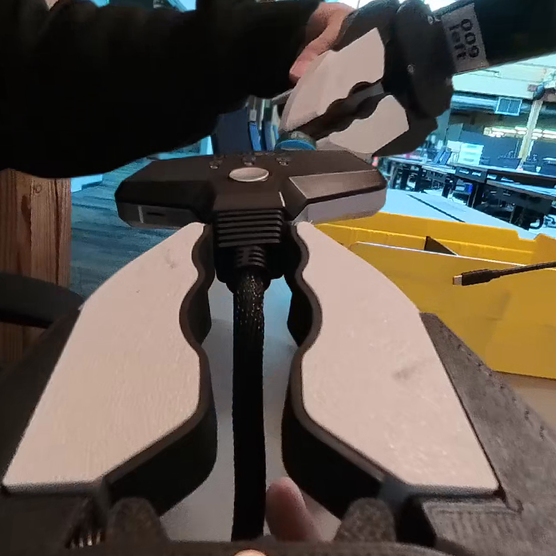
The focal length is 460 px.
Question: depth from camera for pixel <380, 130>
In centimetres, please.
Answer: The depth is 27.5 centimetres.

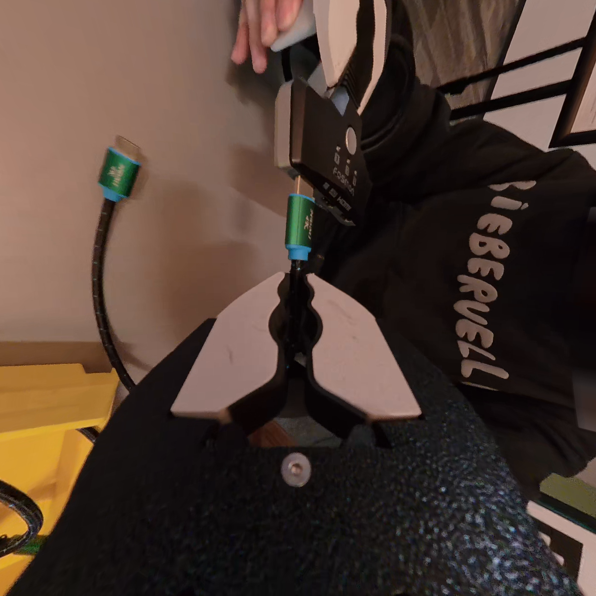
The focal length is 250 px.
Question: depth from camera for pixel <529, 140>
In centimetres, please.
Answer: The depth is 208.2 centimetres.

